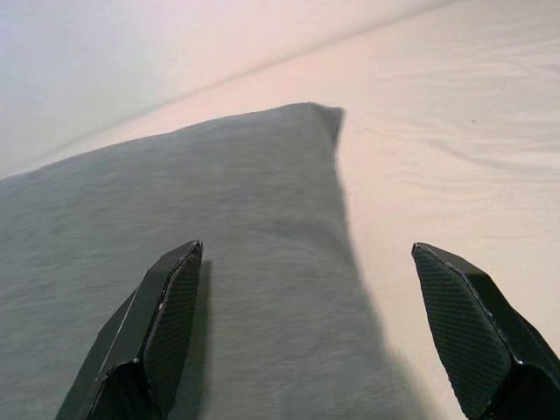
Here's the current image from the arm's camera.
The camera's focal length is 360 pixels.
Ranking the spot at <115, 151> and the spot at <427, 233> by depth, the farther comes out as the spot at <427, 233>.
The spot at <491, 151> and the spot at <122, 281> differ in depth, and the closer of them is the spot at <122, 281>.
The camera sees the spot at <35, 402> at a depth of 9.5 cm.
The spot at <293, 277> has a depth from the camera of 12.2 cm.
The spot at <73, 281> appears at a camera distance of 12.1 cm.
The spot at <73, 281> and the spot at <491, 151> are 36.6 cm apart.
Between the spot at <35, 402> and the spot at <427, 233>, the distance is 25.8 cm.
